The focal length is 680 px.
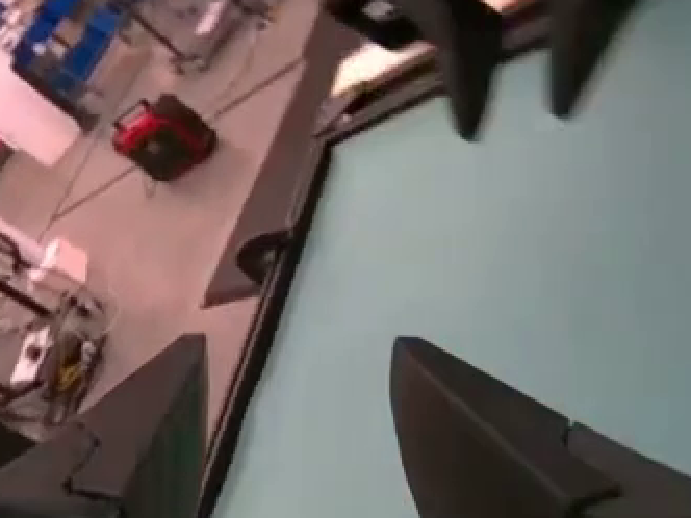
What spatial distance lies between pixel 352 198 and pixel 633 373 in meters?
0.345

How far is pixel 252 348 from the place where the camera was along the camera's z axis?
61.8 centimetres

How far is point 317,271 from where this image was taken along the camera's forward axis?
64.1cm

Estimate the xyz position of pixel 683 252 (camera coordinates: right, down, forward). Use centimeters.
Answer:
(18.5, -0.4, 40.7)

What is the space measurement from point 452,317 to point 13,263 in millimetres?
3363

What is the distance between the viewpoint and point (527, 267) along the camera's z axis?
47.6 centimetres

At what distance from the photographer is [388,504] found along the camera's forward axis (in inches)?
17.60

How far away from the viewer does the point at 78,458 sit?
0.062 m

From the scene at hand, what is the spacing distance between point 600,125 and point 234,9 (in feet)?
13.535

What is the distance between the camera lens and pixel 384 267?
58.0 centimetres

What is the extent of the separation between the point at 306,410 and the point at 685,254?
0.288 metres

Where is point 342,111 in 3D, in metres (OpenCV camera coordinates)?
(-0.006, -0.166, 0.760)

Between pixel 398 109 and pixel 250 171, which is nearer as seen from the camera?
pixel 398 109

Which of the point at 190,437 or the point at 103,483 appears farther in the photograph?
the point at 190,437

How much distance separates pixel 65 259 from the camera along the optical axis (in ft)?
11.587

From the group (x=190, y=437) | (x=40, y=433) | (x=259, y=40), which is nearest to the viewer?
(x=190, y=437)

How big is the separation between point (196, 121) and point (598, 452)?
11.392 feet

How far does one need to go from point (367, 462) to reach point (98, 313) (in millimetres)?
2967

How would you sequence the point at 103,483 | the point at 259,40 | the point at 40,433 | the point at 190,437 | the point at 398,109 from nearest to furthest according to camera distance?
the point at 103,483
the point at 190,437
the point at 398,109
the point at 40,433
the point at 259,40

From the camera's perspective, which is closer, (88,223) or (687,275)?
(687,275)

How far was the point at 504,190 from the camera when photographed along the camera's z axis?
0.533m

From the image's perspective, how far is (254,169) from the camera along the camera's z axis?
114.38 inches

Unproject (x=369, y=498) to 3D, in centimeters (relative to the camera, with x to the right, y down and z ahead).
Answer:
(1.4, 15.9, 45.9)
